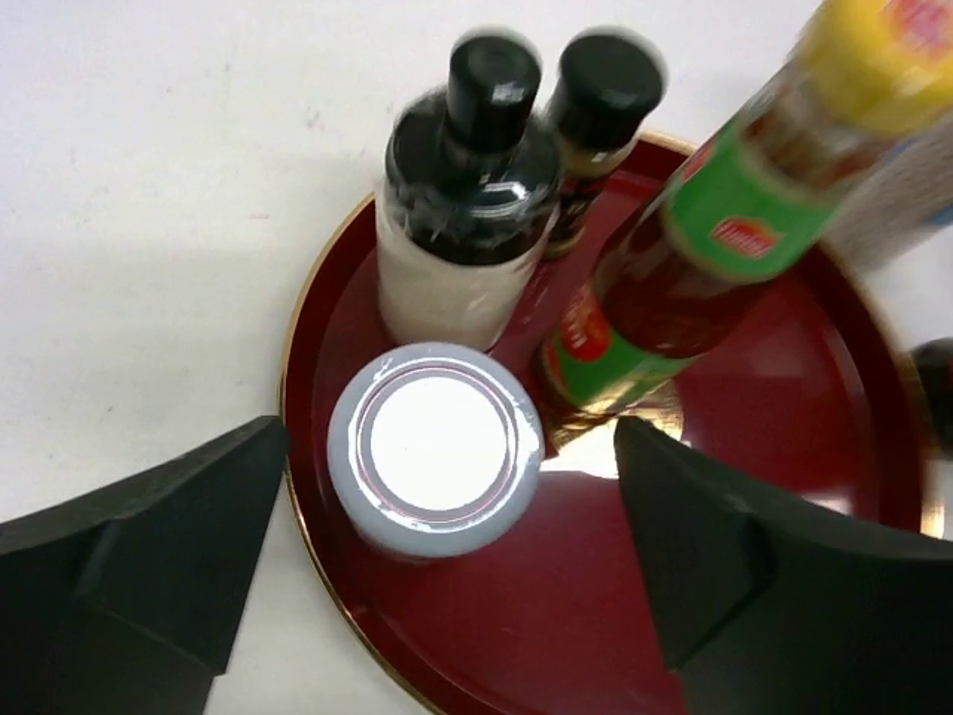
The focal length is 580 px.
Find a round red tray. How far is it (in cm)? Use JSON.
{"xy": [530, 624], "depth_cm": 24.0}
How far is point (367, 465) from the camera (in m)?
0.16
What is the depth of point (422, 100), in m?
0.19
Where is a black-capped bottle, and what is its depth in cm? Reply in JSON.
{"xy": [471, 179], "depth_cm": 17.5}
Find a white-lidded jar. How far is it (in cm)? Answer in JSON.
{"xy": [435, 432], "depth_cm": 16.5}
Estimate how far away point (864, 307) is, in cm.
29.9
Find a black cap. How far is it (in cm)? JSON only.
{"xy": [495, 70], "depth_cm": 15.2}
